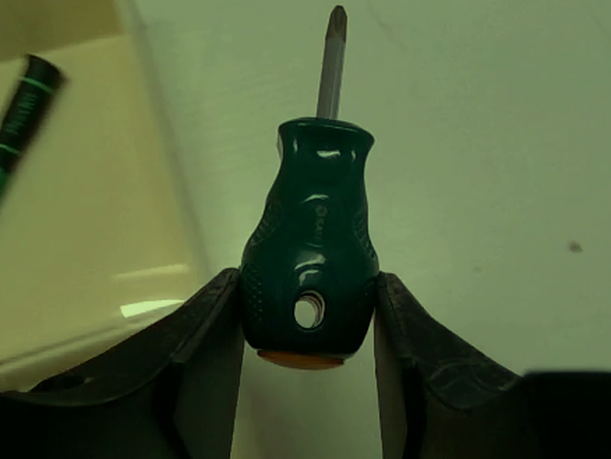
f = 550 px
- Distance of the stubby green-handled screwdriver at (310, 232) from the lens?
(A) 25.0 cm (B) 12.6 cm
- B
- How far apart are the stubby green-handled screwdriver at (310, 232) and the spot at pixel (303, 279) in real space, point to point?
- 1.1 cm
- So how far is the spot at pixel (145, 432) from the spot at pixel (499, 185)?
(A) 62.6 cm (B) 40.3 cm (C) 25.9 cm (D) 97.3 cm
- C
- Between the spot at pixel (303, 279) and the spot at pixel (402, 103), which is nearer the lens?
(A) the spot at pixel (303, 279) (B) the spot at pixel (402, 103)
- A
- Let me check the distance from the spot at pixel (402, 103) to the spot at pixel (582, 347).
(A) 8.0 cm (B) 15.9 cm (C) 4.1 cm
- B
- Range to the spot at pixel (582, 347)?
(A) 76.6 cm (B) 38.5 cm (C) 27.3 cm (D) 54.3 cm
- C
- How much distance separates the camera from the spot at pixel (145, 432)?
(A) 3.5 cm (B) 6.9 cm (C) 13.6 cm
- B
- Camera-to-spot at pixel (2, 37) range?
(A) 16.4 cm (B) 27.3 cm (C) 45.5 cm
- B
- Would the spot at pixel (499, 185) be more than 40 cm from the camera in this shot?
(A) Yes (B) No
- B
